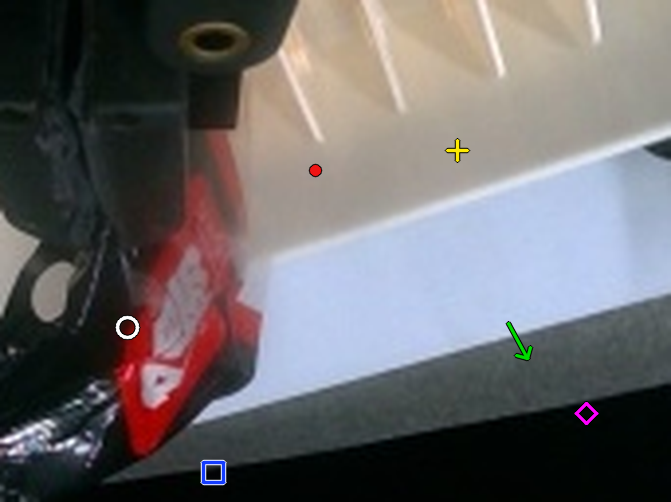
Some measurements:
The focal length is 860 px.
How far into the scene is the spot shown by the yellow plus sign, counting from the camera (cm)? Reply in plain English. Looking through the camera, the spot shown by the yellow plus sign is about 22.8cm away.
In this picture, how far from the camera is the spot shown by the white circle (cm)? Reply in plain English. By my estimate, the spot shown by the white circle is 11.1cm from the camera.
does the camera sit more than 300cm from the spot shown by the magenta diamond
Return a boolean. False
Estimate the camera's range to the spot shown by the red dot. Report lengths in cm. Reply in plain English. From the viewpoint of this photo, the spot shown by the red dot is 24.0cm away.
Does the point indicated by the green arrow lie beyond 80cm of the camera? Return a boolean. True
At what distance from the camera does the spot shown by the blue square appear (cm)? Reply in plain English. The spot shown by the blue square is at a depth of 144.7cm.
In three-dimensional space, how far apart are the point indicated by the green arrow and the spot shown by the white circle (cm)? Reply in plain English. Taking depth into account, the point indicated by the green arrow and the spot shown by the white circle are 124.1cm apart.
